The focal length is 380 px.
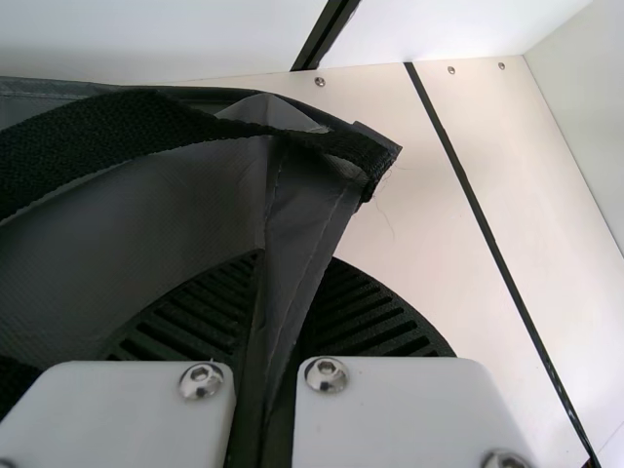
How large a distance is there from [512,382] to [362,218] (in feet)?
0.936

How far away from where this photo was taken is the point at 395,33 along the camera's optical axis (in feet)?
1.600

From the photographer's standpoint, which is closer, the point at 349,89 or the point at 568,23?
the point at 349,89

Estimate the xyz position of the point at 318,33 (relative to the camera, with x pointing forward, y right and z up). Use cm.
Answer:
(42.9, 0.7, 22.1)

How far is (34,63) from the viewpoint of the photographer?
1.038 feet

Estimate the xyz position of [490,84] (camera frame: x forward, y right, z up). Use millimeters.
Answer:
(649, 308, 248)

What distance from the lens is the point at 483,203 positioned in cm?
55.2

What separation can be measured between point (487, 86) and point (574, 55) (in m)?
0.173

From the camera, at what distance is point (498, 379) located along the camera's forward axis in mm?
471

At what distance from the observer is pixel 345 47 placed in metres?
0.474

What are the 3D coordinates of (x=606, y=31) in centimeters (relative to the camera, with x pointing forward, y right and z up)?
(61.4, 47.9, 31.9)

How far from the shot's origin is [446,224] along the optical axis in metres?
0.508

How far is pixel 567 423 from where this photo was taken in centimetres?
49.6

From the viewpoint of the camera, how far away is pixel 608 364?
0.567 m

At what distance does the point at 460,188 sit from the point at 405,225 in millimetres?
124

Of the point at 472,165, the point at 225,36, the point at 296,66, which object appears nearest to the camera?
the point at 225,36

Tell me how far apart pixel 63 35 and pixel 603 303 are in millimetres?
782

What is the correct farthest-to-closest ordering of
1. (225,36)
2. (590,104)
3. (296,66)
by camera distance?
(590,104) → (296,66) → (225,36)

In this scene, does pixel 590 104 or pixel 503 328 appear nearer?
pixel 503 328

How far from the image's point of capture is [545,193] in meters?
0.625

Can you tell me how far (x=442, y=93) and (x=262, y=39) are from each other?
31.4 cm

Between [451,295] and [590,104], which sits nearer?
[451,295]

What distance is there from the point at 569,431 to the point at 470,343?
19.1 centimetres
